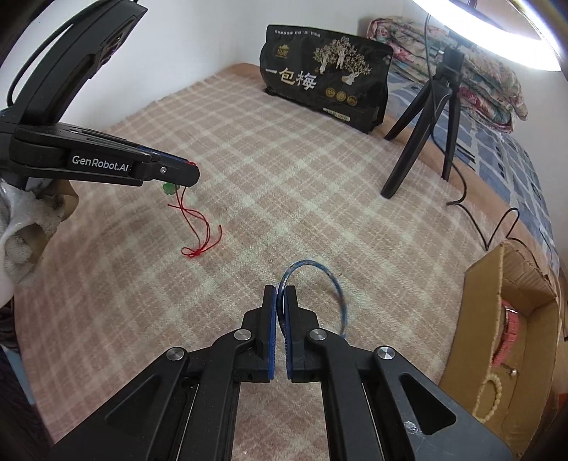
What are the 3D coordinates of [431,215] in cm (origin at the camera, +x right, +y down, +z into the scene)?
(17.9, -2.3, 21.1)

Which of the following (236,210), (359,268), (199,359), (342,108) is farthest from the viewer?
(342,108)

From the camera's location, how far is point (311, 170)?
239 millimetres

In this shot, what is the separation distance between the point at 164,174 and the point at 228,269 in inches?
3.58

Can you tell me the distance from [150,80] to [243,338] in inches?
20.66

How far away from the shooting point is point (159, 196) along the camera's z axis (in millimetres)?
217

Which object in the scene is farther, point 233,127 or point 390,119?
point 390,119

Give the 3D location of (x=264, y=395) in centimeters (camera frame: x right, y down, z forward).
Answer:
(-1.1, 11.3, 12.4)

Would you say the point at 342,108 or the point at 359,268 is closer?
the point at 359,268

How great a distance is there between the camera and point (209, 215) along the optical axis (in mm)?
204

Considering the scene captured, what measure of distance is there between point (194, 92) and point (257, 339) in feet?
1.61

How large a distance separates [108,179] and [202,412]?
103 millimetres

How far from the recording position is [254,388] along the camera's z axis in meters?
0.13

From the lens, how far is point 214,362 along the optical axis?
0.06 meters

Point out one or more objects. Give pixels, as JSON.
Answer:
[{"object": "thin blue ring bangle", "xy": [321, 284]}, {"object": "open brown cardboard box", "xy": [511, 284]}]

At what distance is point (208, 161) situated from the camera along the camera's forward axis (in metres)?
0.24

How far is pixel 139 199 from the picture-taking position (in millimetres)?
215

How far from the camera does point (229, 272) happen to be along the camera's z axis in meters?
0.17
